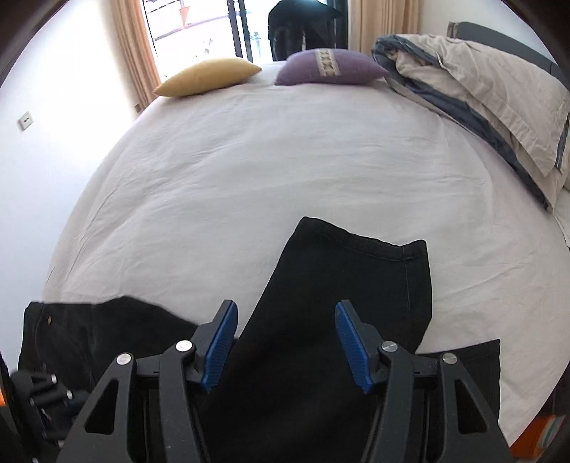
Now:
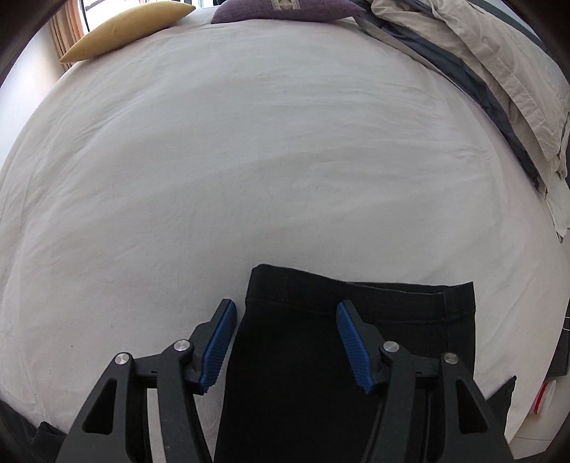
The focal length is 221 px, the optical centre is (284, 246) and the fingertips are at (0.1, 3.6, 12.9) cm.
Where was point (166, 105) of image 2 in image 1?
[255, 148]
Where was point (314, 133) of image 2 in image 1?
[337, 170]
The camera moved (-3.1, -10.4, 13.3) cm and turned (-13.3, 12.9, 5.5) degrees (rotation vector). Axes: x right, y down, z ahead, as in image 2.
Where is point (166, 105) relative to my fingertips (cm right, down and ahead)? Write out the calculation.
In image 1: (255, 148)
Lens distortion: too large to triangulate
Depth ≈ 17.9 cm
Right of the camera ≈ -12.8 cm
Down from the camera ≈ -15.4 cm
Offset = (right, down, depth) − fingertips = (-12.8, -15.4, 17.9) − (0.1, 3.6, 12.9) = (-12.9, -19.0, 5.0) cm
Would the fingertips close on that exact spot? no
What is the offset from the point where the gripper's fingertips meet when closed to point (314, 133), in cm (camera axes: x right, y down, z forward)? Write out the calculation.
In image 1: (337, 170)
Lens distortion: large, but it has little effect on this depth
With the camera's turn undone = (337, 170) rotated by (13.3, -12.9, -5.5) degrees = (279, 106)
Parallax in x = 279 − 314 = -35 px
Pixels from centre = 279 − 284 = -5 px
Depth = (focal length × move right − pixels from centre × move ahead) / parallax = (221 × (-3.1) − (-5) × 13.3) / (-35) = (-685.1 − (-66.5)) / (-35) = -618.6 / (-35) = 17.7 cm
Right of the camera ≈ 2.7 cm
Down from the camera ≈ -10.1 cm
Offset = (right, down, depth) − fingertips = (2.7, -10.1, 17.7) − (0.1, 3.6, 12.9) = (2.6, -13.7, 4.8) cm
Would the fingertips close on that exact spot? no
